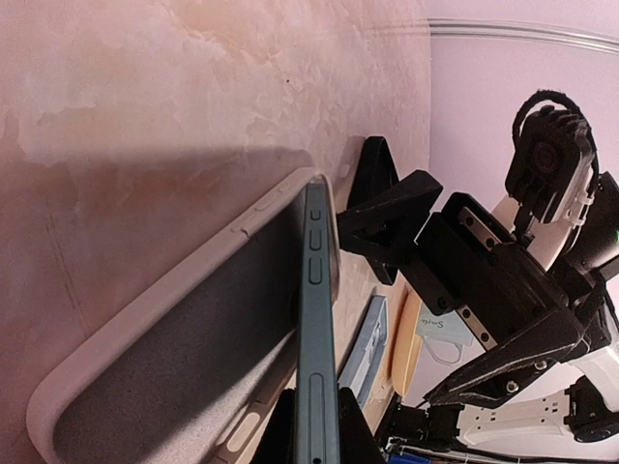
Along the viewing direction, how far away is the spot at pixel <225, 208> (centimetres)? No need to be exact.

Estimated at 11 centimetres.

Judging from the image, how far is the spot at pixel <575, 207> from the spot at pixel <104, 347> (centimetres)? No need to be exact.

Looks like 21 centimetres.

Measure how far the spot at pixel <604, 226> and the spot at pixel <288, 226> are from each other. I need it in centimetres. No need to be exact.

About 21 centimetres, straight-line.

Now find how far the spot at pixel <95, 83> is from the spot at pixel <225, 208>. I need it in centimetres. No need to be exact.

That's roughly 6 centimetres.

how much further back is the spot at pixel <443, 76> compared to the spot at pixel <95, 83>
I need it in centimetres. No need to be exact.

59 centimetres.

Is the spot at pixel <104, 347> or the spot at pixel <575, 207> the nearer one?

The spot at pixel <104, 347> is nearer.

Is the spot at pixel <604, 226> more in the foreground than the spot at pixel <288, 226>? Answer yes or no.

No.

